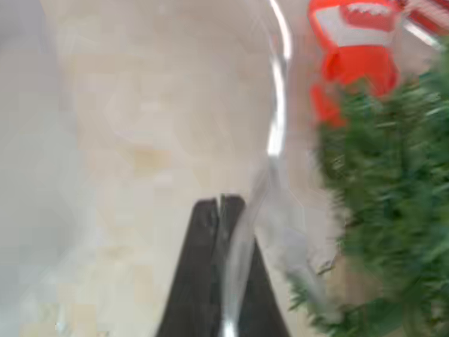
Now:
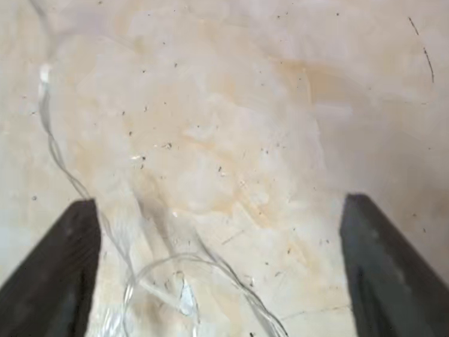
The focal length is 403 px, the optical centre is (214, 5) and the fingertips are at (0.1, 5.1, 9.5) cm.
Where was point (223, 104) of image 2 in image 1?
[87, 183]
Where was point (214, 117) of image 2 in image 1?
[80, 194]
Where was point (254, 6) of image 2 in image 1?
[110, 111]
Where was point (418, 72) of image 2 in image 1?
[213, 146]
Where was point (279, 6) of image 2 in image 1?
[128, 110]
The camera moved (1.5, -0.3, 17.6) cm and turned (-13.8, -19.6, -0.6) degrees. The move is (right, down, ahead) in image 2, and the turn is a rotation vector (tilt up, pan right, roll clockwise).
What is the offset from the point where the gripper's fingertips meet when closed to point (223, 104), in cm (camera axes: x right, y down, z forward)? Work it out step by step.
Match in image 1: (87, 183)
Lens distortion: small, but non-square pixels can throw off triangulation
Estimated depth ≈ 29.1 cm
Right of the camera ≈ 0.7 cm
Down from the camera ≈ 6.7 cm
Offset = (right, down, depth) − fingertips = (0.7, 6.7, 29.1) − (0.1, 5.1, 9.5) = (0.6, 1.6, 19.6) cm
Between the fingers? no
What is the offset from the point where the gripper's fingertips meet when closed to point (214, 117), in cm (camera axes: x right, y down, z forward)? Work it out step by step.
Match in image 1: (80, 194)
Lens distortion: small, but non-square pixels can throw off triangulation
Estimated depth ≈ 28.7 cm
Right of the camera ≈ 0.0 cm
Down from the camera ≈ 7.5 cm
Offset = (right, down, depth) − fingertips = (0.0, 7.5, 28.7) − (0.1, 5.1, 9.5) = (-0.1, 2.4, 19.2) cm
Between the fingers? no
